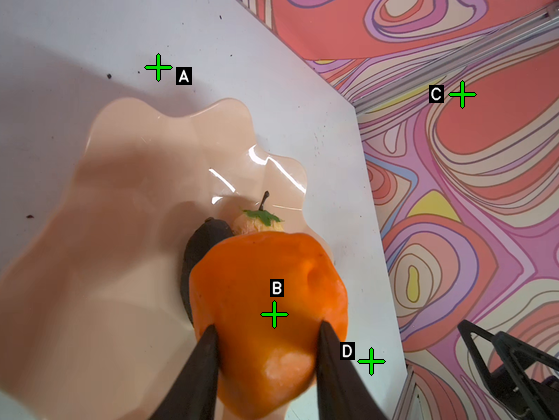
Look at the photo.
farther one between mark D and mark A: Mark D
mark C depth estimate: 634 mm
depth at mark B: 84 mm
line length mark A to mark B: 235 mm
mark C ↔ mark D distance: 641 mm
